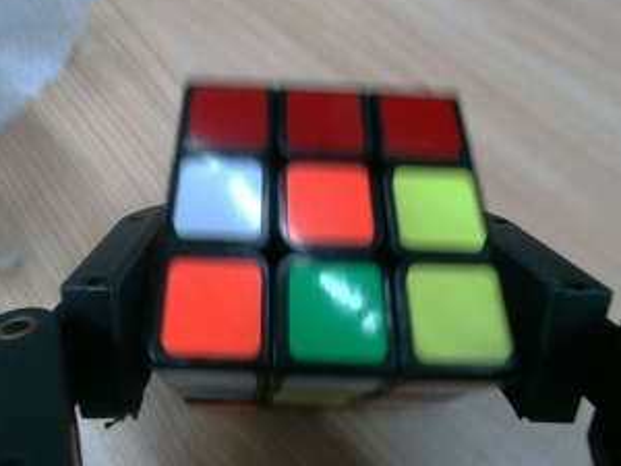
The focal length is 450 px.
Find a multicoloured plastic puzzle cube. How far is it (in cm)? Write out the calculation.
Location: (330, 307)
Opposite edges: (166, 244), (487, 250)
Span in the image = sqrt((487 - 166)**2 + (250 - 244)**2) = 321 px
Real span ~ 4.7 cm
Depth = focal length * real span / span in the image = 450 * 4.7 / 321 = 6.6 cm
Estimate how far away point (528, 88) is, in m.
0.168
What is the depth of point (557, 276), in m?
0.063
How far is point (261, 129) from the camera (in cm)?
7.5
